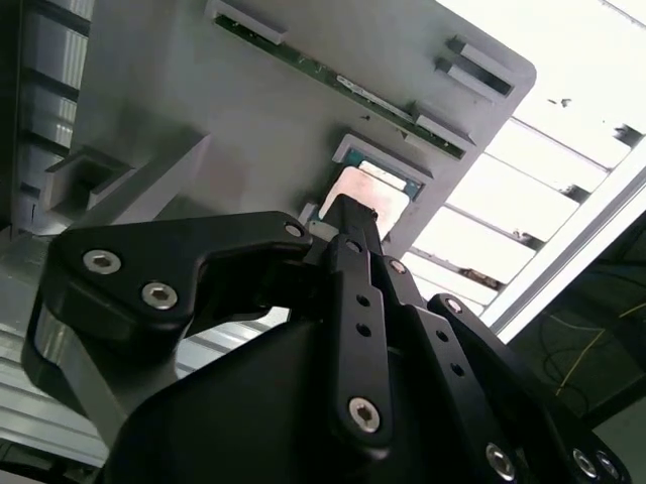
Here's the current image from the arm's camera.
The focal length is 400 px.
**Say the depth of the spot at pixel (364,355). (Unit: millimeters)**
78

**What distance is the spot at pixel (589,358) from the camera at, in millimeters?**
1404

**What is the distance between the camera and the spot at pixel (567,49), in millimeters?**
203

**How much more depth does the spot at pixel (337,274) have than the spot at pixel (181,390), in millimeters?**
40

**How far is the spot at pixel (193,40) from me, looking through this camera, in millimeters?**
206

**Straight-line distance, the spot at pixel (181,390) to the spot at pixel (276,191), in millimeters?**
192

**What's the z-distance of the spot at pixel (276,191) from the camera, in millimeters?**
247

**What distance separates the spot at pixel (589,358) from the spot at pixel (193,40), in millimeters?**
1660

